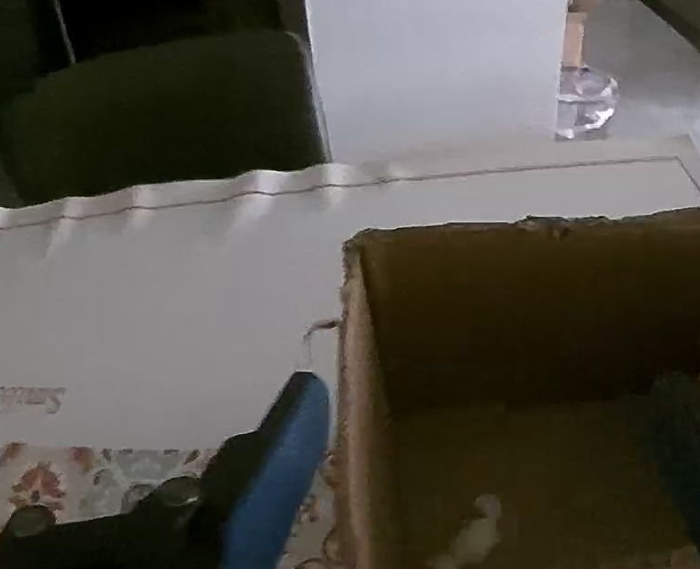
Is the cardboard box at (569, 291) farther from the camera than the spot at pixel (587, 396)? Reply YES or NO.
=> NO
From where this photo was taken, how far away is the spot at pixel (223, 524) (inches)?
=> 3.3 in
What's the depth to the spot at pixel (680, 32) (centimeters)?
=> 236.5 cm
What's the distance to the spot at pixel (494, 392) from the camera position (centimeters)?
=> 31.2 cm
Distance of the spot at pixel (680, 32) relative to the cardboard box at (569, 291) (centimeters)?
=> 295.5 cm
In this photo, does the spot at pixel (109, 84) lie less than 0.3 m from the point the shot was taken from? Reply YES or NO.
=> NO
